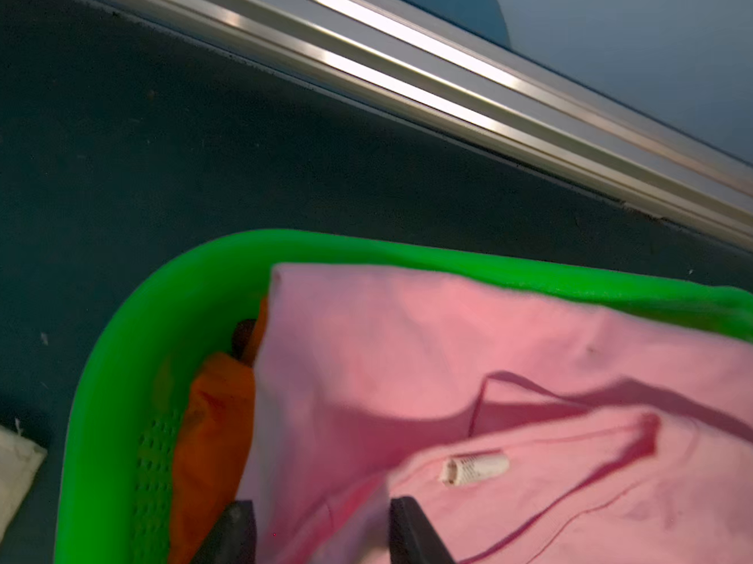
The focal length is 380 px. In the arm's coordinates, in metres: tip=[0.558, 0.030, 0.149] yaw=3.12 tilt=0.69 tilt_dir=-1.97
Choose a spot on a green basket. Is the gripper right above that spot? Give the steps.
Green basket: at (177, 319)
Spot straight below the gripper: (259, 404)
Gap right in the picture ≈ -0.042 m
Gap up in the picture ≈ 0.041 m
Picture right, in the arm's axes = (cos(yaw), sin(yaw)) = (cos(3.12), sin(3.12)) = (-1.000, 0.022)
Picture up, in the arm's axes = (-sin(yaw), cos(yaw)) = (-0.022, -1.000)
Move = gap right * picture right + gap up * picture up = -0.042 * (-1.000, 0.022) + 0.041 * (-0.022, -1.000) = (0.041, -0.042) m
Target = tip + move = (0.558, 0.030) + (0.041, -0.042) = (0.599, -0.012) m
Distance to move = sqrt(0.041^2 + (-0.042)^2) = 0.059 m
Lined up (within 0.02 m)? 0.059 >= 0.02, so no
